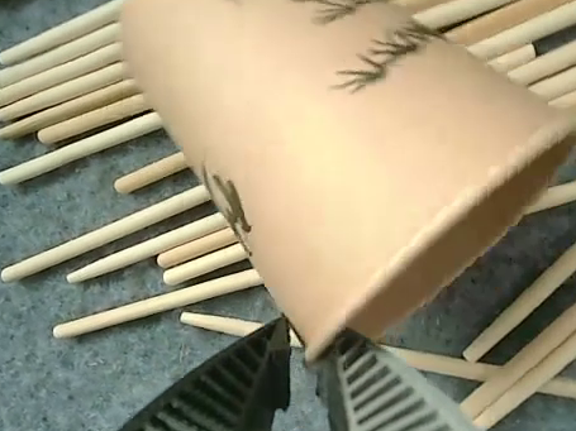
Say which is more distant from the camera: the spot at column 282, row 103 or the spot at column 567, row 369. the spot at column 567, row 369
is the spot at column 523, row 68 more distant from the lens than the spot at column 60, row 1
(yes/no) no
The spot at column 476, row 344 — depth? 17.4 centimeters
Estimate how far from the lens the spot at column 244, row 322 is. 19.4 centimeters
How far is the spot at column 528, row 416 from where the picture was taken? 17.4 centimeters
